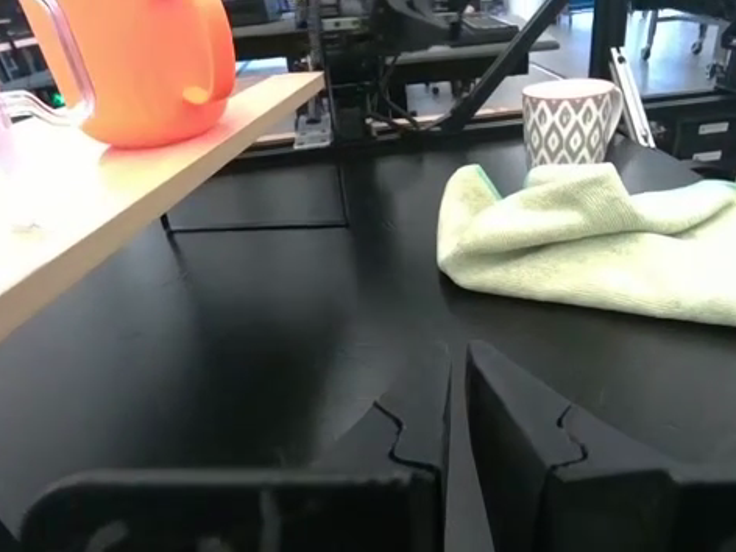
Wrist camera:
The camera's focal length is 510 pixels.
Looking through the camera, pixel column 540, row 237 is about 36.0 cm away.
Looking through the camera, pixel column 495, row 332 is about 34.0 cm away.
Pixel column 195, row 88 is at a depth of 27.0 cm.
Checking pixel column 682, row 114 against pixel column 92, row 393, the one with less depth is pixel column 92, row 393.
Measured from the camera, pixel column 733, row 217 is 40.7 cm away.
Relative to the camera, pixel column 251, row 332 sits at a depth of 37.8 cm.
